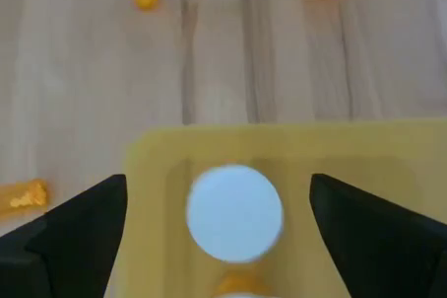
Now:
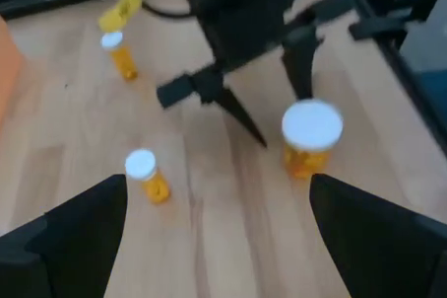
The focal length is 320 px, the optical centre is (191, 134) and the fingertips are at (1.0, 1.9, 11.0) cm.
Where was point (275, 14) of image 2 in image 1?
out of view
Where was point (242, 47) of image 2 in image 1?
out of view
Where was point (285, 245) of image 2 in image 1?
[285, 64]
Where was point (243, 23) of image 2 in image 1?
out of view
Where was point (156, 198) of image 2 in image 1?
[142, 1]
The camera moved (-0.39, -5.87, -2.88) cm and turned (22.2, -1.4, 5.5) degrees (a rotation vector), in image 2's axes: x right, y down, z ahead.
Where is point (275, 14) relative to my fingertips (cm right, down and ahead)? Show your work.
Same point in image 1: out of view, so can't triangulate
Depth ≈ 22.1 cm
Right of the camera = (x - centre x) * depth / focal length = (275 - 191) * 22.1 / 320 = 5.8 cm
Down from the camera = (y - centre y) * depth / focal length = (14 - 134) * 22.1 / 320 = -8.3 cm
Offset = (right, down, depth) - fingertips = (5.8, -8.3, 22.1) - (1.0, 1.9, 11.0) = (4.8, -10.2, 11.1) cm
Would the fingertips close on that exact spot? no
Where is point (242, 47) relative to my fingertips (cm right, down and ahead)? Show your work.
Same point in image 1: out of view, so can't triangulate
Depth ≈ 23.5 cm
Right of the camera = (x - centre x) * depth / focal length = (242 - 191) * 23.5 / 320 = 3.7 cm
Down from the camera = (y - centre y) * depth / focal length = (47 - 134) * 23.5 / 320 = -6.4 cm
Offset = (right, down, depth) - fingertips = (3.7, -6.4, 23.5) - (1.0, 1.9, 11.0) = (2.7, -8.3, 12.5) cm
Would the fingertips close on that exact spot? no
